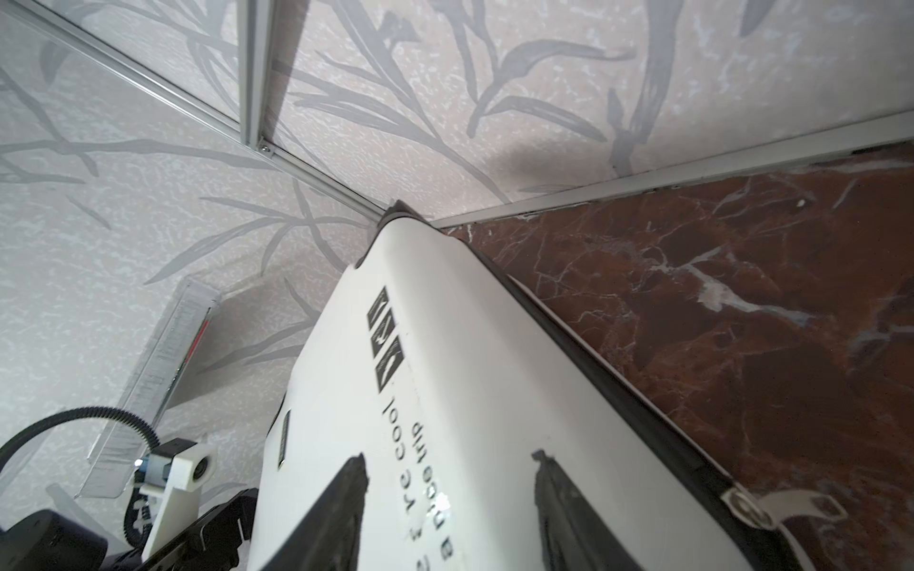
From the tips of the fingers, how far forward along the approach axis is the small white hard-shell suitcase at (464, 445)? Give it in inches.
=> around 0.9 inches
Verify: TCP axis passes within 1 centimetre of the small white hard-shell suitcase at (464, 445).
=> no
